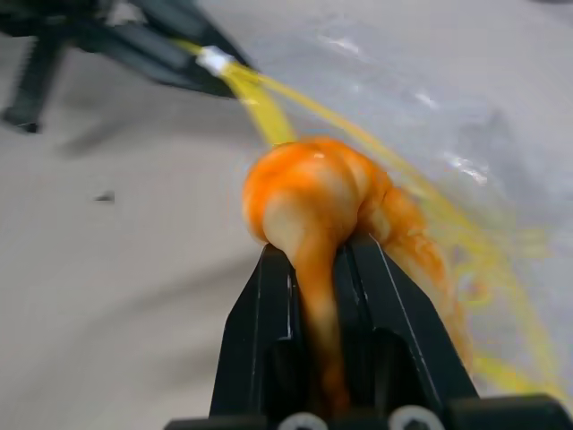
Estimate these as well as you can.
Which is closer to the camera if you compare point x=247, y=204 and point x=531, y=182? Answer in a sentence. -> Between point x=247, y=204 and point x=531, y=182, the one closer to the camera is point x=247, y=204.
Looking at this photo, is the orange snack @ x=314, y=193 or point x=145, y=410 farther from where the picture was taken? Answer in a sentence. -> Comparing the orange snack @ x=314, y=193 with point x=145, y=410, the object at greater depth is point x=145, y=410.
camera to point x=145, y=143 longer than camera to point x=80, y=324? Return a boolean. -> true
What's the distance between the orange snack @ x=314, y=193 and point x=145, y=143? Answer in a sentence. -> Measured point to point, the orange snack @ x=314, y=193 and point x=145, y=143 are 13.9 centimeters apart.
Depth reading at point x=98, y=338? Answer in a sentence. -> Point x=98, y=338 is at a depth of 13.7 centimeters.
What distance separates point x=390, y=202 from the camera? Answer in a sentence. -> In this image, the depth of point x=390, y=202 is roughly 9.8 centimeters.
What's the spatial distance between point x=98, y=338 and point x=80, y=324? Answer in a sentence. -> The straight-line distance between point x=98, y=338 and point x=80, y=324 is 0.9 centimeters.
